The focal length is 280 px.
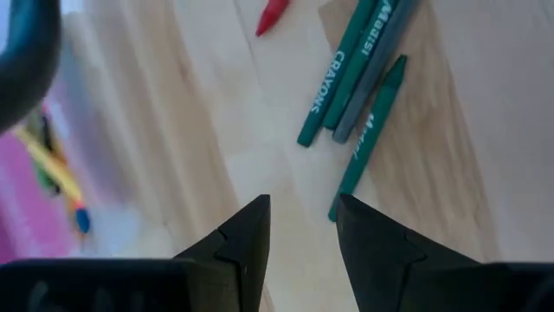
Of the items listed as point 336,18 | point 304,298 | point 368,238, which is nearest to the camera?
point 368,238

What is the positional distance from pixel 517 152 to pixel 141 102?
0.224 m

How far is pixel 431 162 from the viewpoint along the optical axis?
130 millimetres

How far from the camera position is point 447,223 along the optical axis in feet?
0.434

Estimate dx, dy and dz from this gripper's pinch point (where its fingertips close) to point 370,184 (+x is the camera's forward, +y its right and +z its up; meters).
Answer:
(0.035, 0.037, 0.006)

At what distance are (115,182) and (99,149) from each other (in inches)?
1.15

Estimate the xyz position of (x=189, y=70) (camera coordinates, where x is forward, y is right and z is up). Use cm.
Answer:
(18.1, -5.8, 5.7)

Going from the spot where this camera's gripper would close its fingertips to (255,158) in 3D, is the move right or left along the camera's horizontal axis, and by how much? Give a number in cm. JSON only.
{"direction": "left", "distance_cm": 2.4}

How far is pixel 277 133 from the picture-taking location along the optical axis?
162mm

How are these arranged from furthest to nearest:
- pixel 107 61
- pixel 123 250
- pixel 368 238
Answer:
pixel 123 250
pixel 107 61
pixel 368 238

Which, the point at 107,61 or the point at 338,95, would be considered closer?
the point at 338,95

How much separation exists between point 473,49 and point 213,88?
136 mm

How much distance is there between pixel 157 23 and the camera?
0.605 ft

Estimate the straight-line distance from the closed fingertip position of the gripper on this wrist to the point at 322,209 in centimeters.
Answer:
5.3

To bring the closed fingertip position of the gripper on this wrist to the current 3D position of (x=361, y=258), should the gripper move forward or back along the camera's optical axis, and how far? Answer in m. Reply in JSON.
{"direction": "back", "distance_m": 0.029}

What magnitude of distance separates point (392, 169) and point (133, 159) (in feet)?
0.633

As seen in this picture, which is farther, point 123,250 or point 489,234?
point 123,250

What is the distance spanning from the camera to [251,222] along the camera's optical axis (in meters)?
0.079

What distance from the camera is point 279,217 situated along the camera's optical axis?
6.84 inches

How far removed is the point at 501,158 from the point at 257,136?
4.70 inches

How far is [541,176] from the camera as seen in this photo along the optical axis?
113 mm

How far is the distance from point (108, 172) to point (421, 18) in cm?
23.6

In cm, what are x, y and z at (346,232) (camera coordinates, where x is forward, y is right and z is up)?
(9.2, 2.2, -2.4)

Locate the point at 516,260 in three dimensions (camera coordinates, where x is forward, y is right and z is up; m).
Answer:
(0.123, 0.105, -0.045)

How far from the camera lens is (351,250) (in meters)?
0.087

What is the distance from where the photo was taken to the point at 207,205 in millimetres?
199
